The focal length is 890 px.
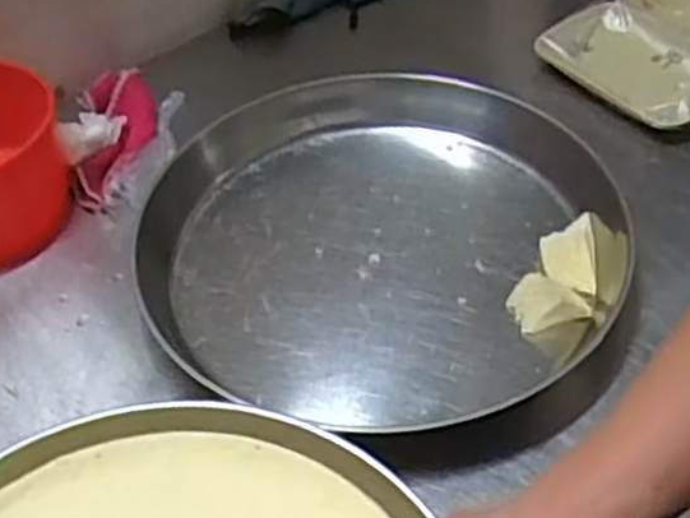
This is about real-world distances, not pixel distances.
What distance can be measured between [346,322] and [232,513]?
0.661 ft

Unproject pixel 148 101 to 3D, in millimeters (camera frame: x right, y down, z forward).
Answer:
(-199, -159, 900)

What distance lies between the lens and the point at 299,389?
666 millimetres

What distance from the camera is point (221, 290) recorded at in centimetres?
74.8

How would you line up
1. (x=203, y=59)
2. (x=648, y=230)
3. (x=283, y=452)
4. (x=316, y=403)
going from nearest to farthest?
(x=283, y=452), (x=316, y=403), (x=648, y=230), (x=203, y=59)

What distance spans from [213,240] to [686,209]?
41.0 cm

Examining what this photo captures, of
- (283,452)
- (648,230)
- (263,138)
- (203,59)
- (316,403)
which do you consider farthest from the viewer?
(203,59)

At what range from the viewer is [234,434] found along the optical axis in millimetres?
583

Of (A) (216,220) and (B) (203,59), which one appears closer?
(A) (216,220)

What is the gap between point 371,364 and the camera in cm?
68.0

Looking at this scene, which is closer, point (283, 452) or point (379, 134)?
point (283, 452)

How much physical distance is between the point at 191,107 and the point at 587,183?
39.7 centimetres

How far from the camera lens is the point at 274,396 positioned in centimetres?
66.1

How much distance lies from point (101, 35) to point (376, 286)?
1.407ft

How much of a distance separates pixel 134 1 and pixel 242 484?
58.0 cm

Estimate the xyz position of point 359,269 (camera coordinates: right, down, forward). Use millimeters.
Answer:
(11, 9, 746)

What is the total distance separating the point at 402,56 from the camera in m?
1.061

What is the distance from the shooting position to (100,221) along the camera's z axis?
2.625 ft

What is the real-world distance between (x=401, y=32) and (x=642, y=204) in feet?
1.329

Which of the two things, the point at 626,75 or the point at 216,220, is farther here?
the point at 626,75

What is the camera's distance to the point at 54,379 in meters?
0.684

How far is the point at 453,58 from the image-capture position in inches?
41.16

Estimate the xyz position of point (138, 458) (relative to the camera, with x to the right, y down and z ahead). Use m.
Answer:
(-0.136, 0.131, 0.579)
